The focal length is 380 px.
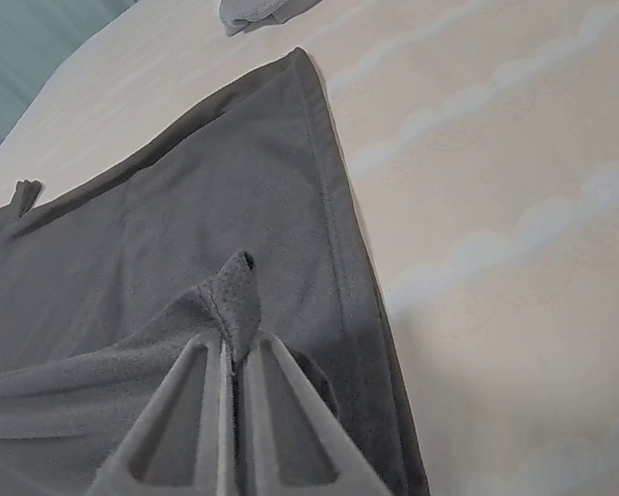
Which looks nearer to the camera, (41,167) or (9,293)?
(9,293)

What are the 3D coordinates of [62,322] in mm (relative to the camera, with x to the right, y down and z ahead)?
(-175, 63, 251)

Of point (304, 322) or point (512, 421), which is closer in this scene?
point (512, 421)

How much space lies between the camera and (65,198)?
340mm

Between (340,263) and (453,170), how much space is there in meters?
0.065

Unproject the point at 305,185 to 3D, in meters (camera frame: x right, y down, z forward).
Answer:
(-0.002, -0.033, 0.207)

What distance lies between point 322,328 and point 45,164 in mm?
546

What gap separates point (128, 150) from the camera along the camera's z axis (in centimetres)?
35.5

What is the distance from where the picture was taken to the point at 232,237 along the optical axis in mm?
213

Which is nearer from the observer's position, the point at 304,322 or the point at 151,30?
the point at 304,322

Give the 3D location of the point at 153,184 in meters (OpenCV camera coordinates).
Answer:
(-0.120, -0.046, 0.280)

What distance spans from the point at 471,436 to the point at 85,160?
45.6 cm

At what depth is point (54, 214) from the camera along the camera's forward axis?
34.8 centimetres

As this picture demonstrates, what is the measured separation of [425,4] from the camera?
23.7cm

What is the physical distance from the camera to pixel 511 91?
0.562 feet

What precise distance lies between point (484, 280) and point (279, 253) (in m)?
0.093

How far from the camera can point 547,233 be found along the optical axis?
0.138 metres

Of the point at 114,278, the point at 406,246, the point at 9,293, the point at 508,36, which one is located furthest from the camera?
the point at 9,293

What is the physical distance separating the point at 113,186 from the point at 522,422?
332mm

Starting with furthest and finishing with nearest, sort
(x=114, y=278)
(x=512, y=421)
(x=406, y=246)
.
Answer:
(x=114, y=278)
(x=406, y=246)
(x=512, y=421)

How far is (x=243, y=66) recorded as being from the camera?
1.054ft

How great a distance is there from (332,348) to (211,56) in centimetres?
35.1

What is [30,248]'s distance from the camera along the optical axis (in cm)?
34.6
